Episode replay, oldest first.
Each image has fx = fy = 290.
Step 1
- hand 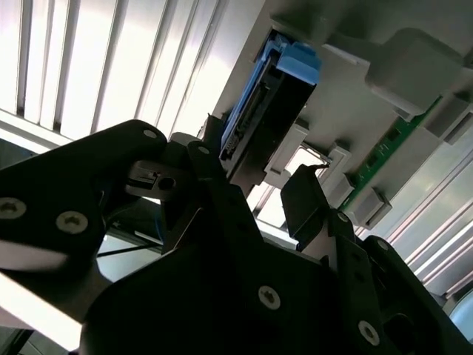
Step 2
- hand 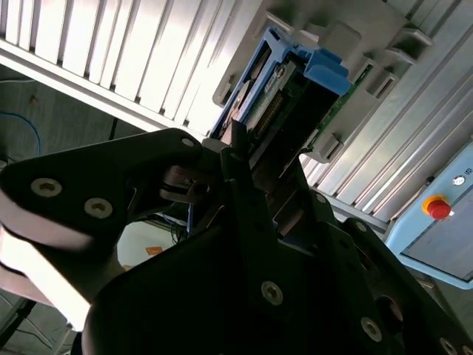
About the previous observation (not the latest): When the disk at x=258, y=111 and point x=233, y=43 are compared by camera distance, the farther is point x=233, y=43.
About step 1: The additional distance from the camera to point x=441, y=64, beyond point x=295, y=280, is 0.041 m.
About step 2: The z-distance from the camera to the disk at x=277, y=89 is 0.140 m.
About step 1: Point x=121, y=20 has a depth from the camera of 0.253 m.
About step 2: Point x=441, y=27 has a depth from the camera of 0.367 m.
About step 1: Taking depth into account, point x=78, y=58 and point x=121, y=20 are 0.059 m apart.
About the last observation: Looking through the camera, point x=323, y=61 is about 0.121 m away.
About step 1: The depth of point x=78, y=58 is 0.273 m.
